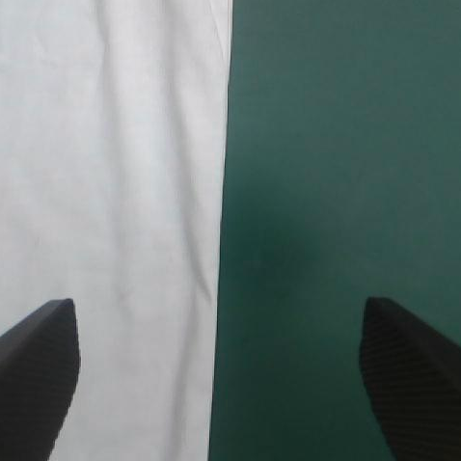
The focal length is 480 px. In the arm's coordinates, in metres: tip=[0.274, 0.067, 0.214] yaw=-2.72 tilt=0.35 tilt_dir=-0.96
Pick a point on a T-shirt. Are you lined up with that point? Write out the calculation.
T-shirt: pixel (48, 143)
Where the gripper would land: (229, 263)
Offset right in the image ≈ -0.097 m
Offset up in the image ≈ 0.062 m
Image right, in the arm's axes = (cos(yaw), sin(yaw)) = (cos(-2.72), sin(-2.72)) = (-0.912, -0.409)
Image up, in the arm's axes = (-sin(yaw), cos(yaw)) = (0.409, -0.912)
Move = offset right × image right + offset up × image up = -0.097 × (-0.912, -0.409) + 0.062 × (0.409, -0.912) = (0.114, -0.017) m
Target = tip + move = (0.274, 0.067) + (0.114, -0.017) = (0.388, 0.050) m
Distance to move = √(0.114² + (-0.017)²) = 0.115 m
Lined up (within 0.02 m)? 0.115 ≥ 0.02, so no
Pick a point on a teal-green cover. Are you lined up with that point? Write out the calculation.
Teal-green cover: pixel (367, 143)
Where the gripper would land: (229, 263)
Offset right in the image ≈ 0.070 m
Offset up in the image ≈ 0.065 m
Image right, in the arm's axes = (cos(yaw), sin(yaw)) = (cos(-2.72), sin(-2.72)) = (-0.912, -0.409)
Image up, in the arm's axes = (-sin(yaw), cos(yaw)) = (0.409, -0.912)
Move = offset right × image right + offset up × image up = 0.070 × (-0.912, -0.409) + 0.065 × (0.409, -0.912) = (-0.037, -0.088) m
Target = tip + move = (0.274, 0.067) + (-0.037, -0.088) = (0.237, -0.021) m
Distance to move = √((-0.037)² + (-0.088)²) = 0.095 m
Lined up (within 0.02 m)? 0.095 ≥ 0.02, so no
